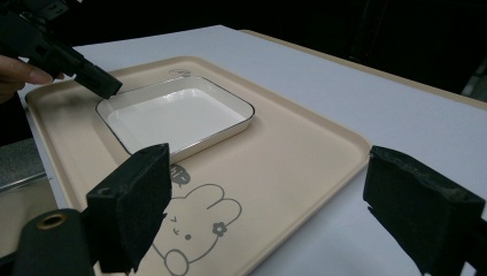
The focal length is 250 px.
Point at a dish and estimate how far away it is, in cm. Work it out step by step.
Location: (172, 115)
Opposite edges: (118, 137), (242, 100)
Size in pixels = √((242 − 118)² + (137 − 100)²) = 129 px
True size ≈ 15.7 cm
Distance = focal length × true size / size in pixels = 250 × 15.7 / 129 = 30.4 cm
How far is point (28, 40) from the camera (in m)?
0.247
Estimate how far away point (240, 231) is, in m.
0.189
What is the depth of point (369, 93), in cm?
39.2
